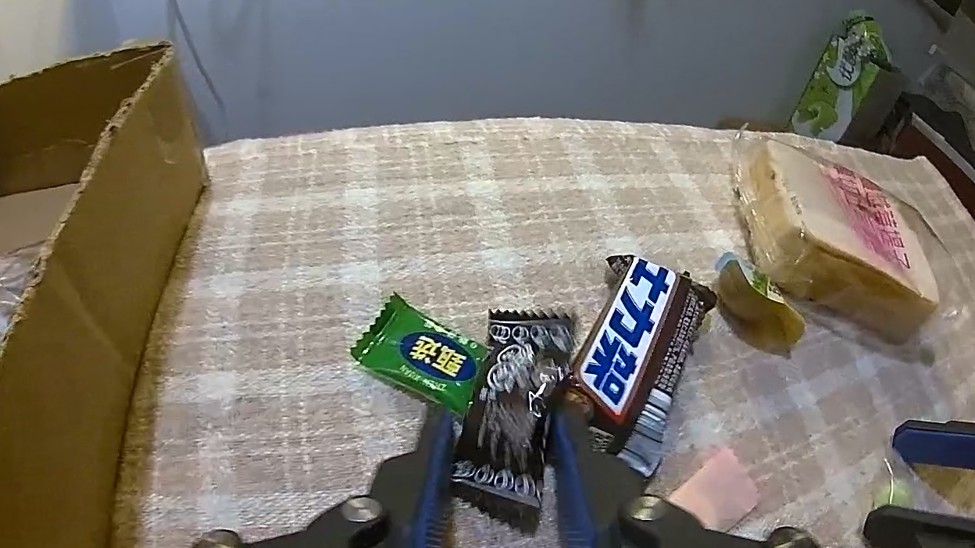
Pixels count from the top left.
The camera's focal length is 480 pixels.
Input: If the dark chocolate bar at x=628, y=366 is struck on the side facing away from the green packet at x=406, y=348, which way does it get knocked from the camera's view, left or right?
[A] left [B] right
Output: [A] left
Input: Looking from the camera, should the label 'the dark chocolate bar at x=628, y=366 is on the right of the green packet at x=406, y=348' be rejected?
[A] no [B] yes
Output: [A] no
